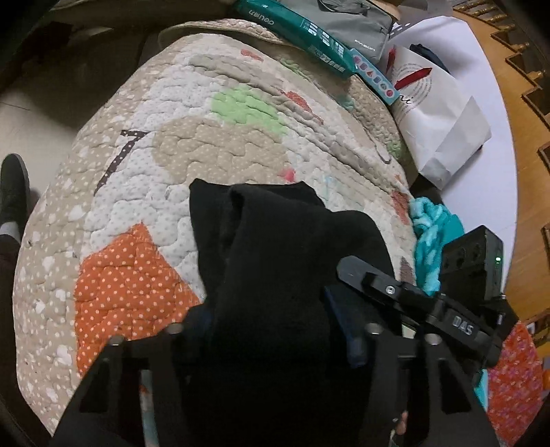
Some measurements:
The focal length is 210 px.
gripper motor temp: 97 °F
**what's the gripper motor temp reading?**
97 °F

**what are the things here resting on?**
They're on a patterned quilt in pale colors with an orange patch.

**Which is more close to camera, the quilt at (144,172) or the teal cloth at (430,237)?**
The quilt.

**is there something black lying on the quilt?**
Yes, there's a crumpled black item on it.

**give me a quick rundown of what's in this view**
A crumpled black cloth or bag sits on a patterned quilt, with a black gripper in the foreground. Toward the top and right there's a long teal box, a white bag-like item and some bunched teal material. The view is curved like a wide-angle lens.

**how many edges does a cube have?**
A cube has 12 edges.

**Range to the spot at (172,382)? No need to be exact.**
5 cm.

